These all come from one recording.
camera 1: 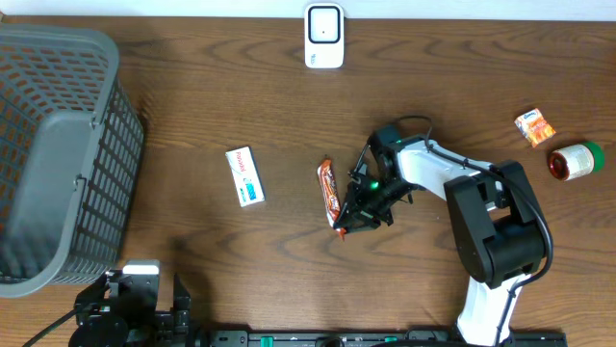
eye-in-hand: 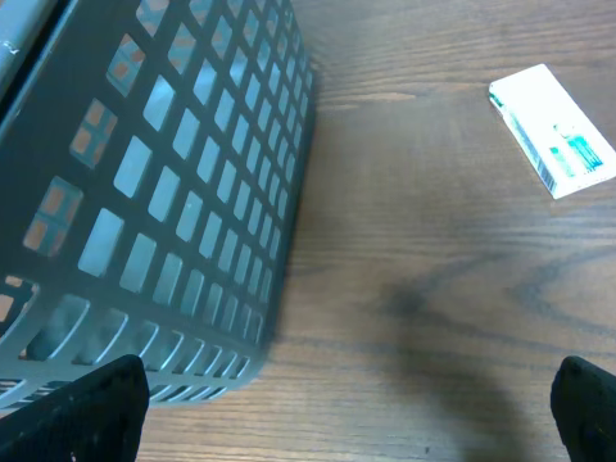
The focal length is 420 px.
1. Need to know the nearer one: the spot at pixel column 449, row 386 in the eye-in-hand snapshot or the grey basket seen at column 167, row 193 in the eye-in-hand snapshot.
grey basket seen at column 167, row 193 in the eye-in-hand snapshot
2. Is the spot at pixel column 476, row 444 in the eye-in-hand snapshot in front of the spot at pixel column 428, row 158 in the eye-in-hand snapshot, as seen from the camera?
yes
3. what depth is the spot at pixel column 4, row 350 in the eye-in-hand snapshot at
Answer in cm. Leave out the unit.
13.4
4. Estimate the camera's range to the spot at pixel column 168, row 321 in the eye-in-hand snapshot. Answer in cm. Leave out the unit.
20.6
